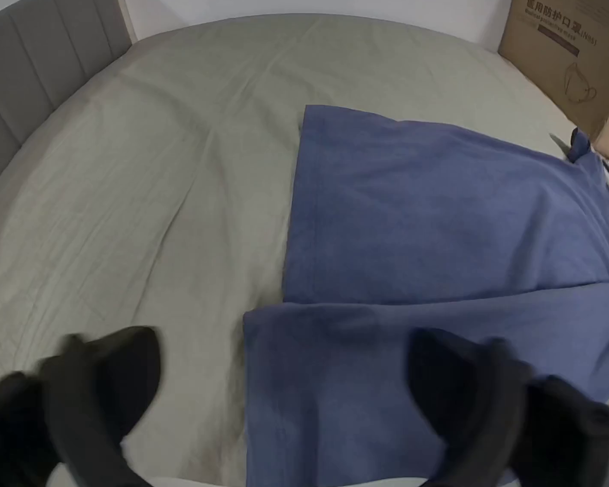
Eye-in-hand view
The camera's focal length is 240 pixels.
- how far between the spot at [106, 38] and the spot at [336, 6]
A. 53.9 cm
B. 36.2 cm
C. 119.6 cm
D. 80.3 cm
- D
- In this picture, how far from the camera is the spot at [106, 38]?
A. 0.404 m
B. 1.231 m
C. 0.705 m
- A
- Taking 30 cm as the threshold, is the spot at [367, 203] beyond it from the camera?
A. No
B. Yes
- A
